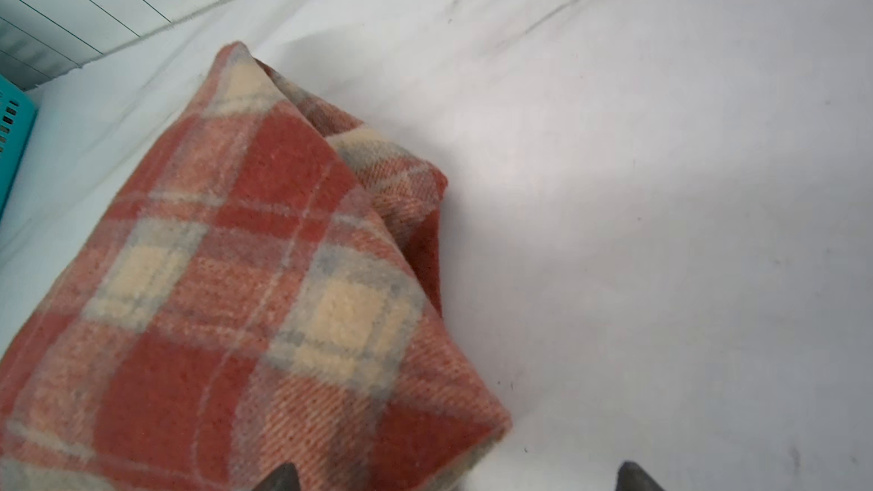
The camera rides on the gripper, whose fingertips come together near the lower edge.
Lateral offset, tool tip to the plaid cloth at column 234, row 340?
left 8.1 centimetres
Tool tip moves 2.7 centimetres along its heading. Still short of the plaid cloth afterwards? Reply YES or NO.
YES
